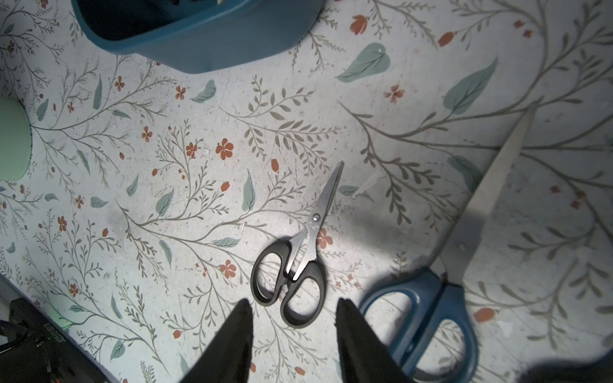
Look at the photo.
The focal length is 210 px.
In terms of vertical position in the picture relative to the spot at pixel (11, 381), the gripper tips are further up.
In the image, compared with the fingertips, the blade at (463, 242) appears higher.
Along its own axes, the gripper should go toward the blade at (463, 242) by 9.4 cm to the right and 0.7 cm up.
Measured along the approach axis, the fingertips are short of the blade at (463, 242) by 3.4 cm.
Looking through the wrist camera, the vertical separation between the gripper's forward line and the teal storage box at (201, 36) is 10.4 cm up.
